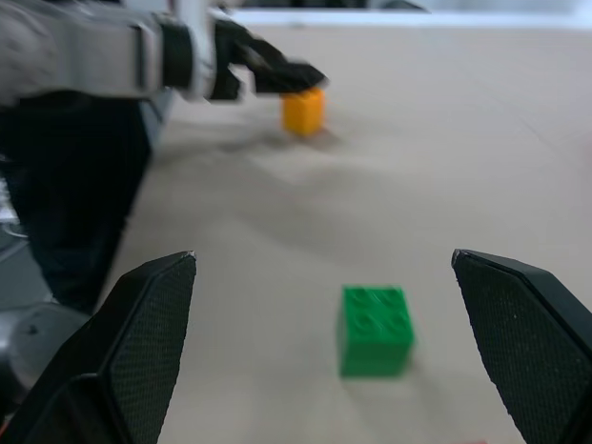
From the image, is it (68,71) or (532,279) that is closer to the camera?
(532,279)

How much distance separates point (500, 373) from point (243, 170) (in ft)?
0.897

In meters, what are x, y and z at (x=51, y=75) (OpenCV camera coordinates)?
(-0.162, -0.097, 0.246)

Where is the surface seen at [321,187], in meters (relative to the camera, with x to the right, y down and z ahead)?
(0.021, -0.029, 0.314)

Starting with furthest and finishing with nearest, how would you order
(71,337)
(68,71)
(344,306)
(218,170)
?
(218,170), (68,71), (344,306), (71,337)

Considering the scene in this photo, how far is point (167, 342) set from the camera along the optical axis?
0.258ft

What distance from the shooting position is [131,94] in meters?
0.276

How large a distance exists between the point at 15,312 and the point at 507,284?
38.2cm

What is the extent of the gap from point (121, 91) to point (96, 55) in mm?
28

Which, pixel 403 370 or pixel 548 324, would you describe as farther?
pixel 403 370

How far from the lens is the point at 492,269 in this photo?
84mm

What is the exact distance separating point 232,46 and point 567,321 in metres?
0.304

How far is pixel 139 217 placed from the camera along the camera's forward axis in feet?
0.916

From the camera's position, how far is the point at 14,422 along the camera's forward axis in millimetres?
51

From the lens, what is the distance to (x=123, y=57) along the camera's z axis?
260mm

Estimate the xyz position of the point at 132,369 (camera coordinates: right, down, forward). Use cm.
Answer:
(-2.7, 2.5, 6.3)

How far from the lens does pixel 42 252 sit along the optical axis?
2.610ft

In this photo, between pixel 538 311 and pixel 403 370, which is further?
pixel 403 370

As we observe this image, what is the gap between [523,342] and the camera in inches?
2.89

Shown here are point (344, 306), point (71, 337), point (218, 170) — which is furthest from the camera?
point (218, 170)

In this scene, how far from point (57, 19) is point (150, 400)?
0.264 m

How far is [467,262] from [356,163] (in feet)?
0.838

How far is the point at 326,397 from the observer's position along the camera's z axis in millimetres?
184
